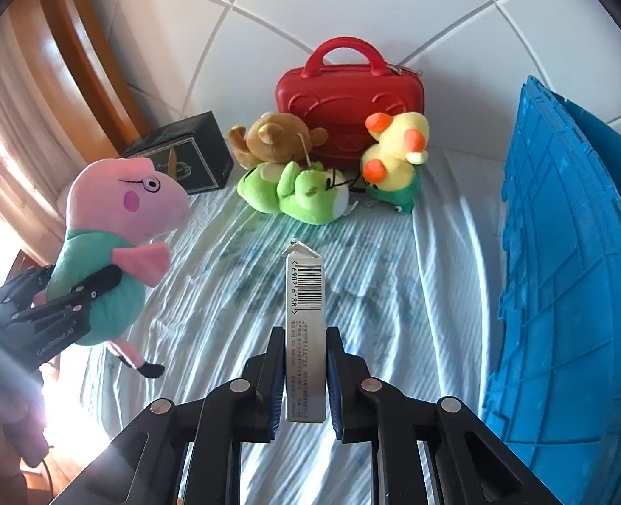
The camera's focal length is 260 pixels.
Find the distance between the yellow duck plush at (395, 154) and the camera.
15 inches
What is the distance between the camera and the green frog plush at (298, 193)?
16 inches
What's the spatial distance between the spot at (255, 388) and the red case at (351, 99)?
19 inches
